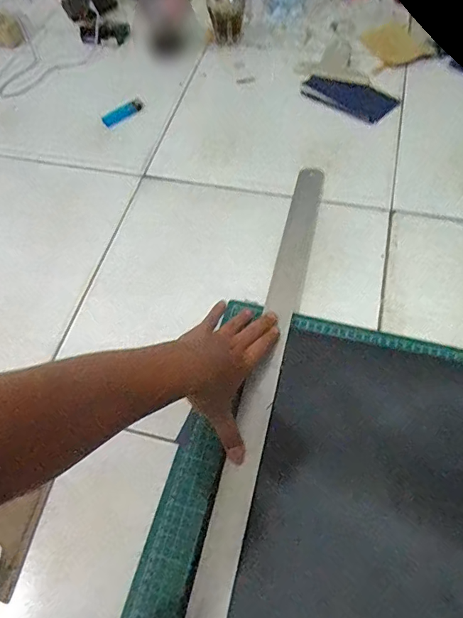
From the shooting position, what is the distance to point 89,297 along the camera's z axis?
1.986 ft

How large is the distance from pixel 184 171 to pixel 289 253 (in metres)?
0.239

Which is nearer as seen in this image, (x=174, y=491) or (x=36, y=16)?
(x=174, y=491)

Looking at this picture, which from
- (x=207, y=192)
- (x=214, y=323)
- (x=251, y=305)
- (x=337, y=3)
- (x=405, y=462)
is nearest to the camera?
(x=405, y=462)

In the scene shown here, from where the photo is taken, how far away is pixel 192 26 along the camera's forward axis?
98.8cm

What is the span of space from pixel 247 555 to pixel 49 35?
104.9 centimetres

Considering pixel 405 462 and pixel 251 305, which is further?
pixel 251 305

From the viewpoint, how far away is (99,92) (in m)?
1.012

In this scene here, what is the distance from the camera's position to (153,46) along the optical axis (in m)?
0.989

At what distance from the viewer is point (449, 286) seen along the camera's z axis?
0.572 meters

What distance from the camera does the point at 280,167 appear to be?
27.27 inches

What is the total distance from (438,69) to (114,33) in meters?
0.668

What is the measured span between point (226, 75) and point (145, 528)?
779 mm

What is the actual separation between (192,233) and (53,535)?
1.408 ft

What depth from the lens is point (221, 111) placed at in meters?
0.777

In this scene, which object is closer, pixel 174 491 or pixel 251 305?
pixel 174 491

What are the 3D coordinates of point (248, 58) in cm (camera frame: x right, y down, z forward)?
(3.3, -49.7, 85.5)

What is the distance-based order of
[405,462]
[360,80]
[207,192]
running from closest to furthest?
[405,462] < [207,192] < [360,80]

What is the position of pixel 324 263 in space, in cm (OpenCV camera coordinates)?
(12.9, -6.3, 60.2)

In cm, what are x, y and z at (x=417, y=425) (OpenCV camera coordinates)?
(20.3, 12.7, 47.2)

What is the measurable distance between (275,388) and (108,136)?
58.6 cm

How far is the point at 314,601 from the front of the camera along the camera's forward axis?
40.9cm

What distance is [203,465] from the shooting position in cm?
47.7
